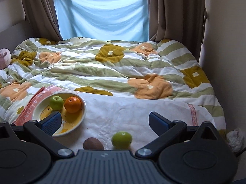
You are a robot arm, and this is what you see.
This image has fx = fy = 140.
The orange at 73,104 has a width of 63 mm.
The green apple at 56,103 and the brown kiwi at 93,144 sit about 205 mm from each other.
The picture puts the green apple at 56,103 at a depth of 455 mm.
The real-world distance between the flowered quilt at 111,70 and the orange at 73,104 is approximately 571 mm.
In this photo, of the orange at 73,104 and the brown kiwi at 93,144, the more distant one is the orange.
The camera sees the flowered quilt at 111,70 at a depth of 972 mm.
